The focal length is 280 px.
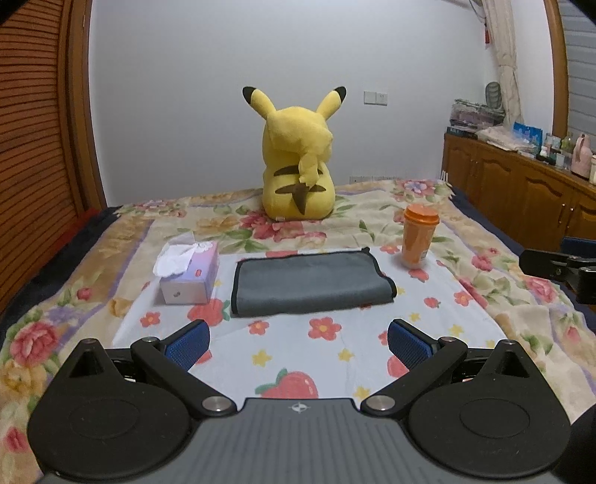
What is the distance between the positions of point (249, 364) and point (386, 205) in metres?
0.788

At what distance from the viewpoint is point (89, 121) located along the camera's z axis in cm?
129.7

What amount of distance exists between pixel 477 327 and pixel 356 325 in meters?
0.231

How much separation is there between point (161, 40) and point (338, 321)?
1918 mm

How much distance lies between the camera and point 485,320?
0.432 metres

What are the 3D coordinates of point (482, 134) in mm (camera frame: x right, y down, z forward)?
(1159, -791, 1370)

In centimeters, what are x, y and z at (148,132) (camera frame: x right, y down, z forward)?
(-101.3, -83.4, 149.7)

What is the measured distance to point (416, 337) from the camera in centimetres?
11.0

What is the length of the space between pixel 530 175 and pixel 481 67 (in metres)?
1.184

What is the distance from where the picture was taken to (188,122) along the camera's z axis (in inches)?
59.84

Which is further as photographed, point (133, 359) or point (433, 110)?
point (433, 110)

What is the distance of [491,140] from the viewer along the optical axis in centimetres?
131.2

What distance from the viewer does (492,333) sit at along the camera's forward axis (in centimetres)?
40.3

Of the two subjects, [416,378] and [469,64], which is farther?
[469,64]

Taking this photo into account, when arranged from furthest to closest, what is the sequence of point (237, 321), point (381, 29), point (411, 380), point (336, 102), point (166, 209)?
point (381, 29), point (166, 209), point (336, 102), point (237, 321), point (411, 380)

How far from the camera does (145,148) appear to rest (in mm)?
1545

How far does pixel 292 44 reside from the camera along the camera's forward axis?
1359 mm
